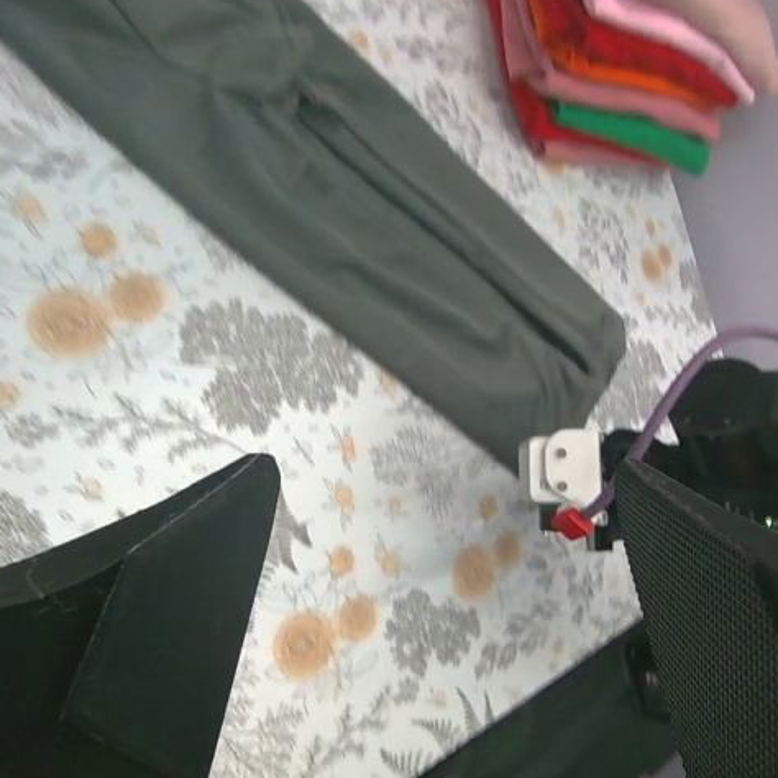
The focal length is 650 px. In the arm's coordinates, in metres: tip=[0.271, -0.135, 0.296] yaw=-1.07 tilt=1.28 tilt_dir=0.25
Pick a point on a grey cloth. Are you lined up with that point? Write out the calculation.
Grey cloth: pixel (227, 92)
Spot straight below the gripper: (128, 542)
Offset right in the picture ~ 0.011 m
Offset up in the picture ~ 0.294 m
Picture right, in the arm's axes = (cos(yaw), sin(yaw)) = (cos(-1.07), sin(-1.07)) = (0.480, -0.877)
Picture up, in the arm's axes = (-sin(yaw), cos(yaw)) = (0.877, 0.480)
Move = offset right * picture right + offset up * picture up = 0.011 * (0.480, -0.877) + 0.294 * (0.877, 0.480) = (0.263, 0.131) m
Target = tip + move = (0.271, -0.135) + (0.263, 0.131) = (0.534, -0.004) m
Length of the move = sqrt(0.263**2 + 0.131**2) = 0.294 m
Lined up (within 0.02 m)? 0.294 >= 0.02, so no
